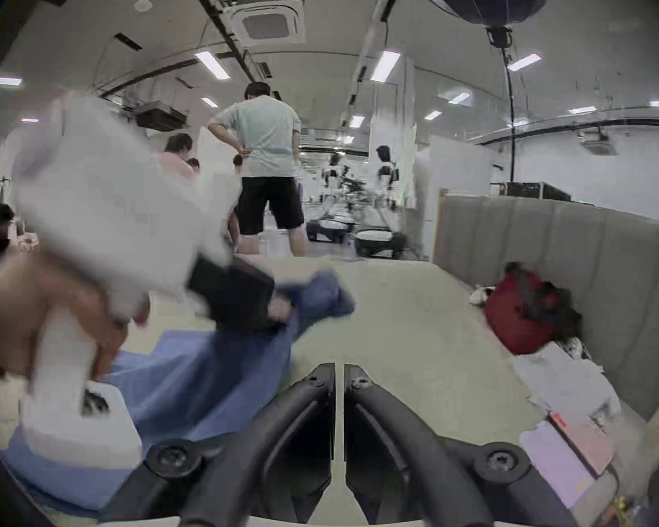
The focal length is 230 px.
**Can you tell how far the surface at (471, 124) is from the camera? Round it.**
The surface at (471, 124) has a depth from the camera of 5.6 m.

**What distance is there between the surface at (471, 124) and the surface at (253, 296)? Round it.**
The real-world distance between the surface at (471, 124) and the surface at (253, 296) is approximately 8.5 m.

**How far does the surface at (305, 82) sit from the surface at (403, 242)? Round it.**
The straight-line distance between the surface at (403, 242) and the surface at (305, 82) is 6.2 m.

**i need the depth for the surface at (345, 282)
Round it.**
The estimated depth of the surface at (345, 282) from the camera is 0.8 m.

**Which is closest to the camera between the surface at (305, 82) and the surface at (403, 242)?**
Checking the surface at (305, 82) against the surface at (403, 242), the one with less depth is the surface at (403, 242).

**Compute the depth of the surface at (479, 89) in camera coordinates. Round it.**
The surface at (479, 89) appears at a camera distance of 4.7 m.

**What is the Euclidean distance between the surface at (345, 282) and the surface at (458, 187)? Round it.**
Between the surface at (345, 282) and the surface at (458, 187), the distance is 2.8 m.

